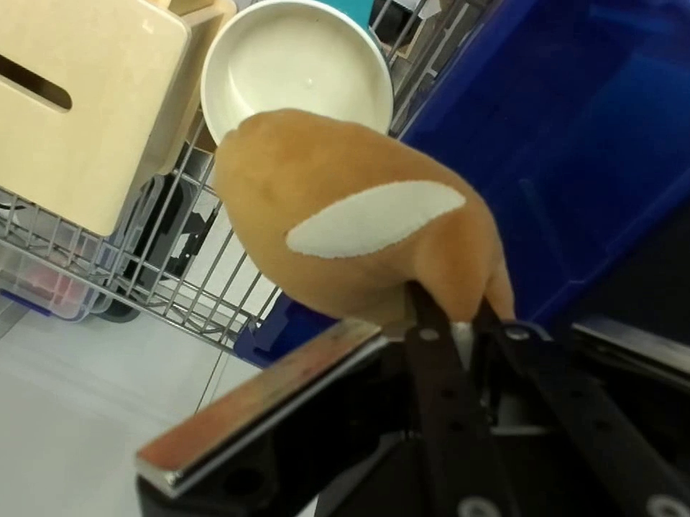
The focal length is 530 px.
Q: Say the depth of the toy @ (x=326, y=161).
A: ~150 millimeters.
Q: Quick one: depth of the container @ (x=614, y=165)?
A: ~333 millimeters.
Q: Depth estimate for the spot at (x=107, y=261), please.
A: ~549 millimeters.
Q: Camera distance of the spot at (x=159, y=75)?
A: ~292 millimeters.
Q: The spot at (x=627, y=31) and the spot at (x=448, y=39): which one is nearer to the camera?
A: The spot at (x=627, y=31).
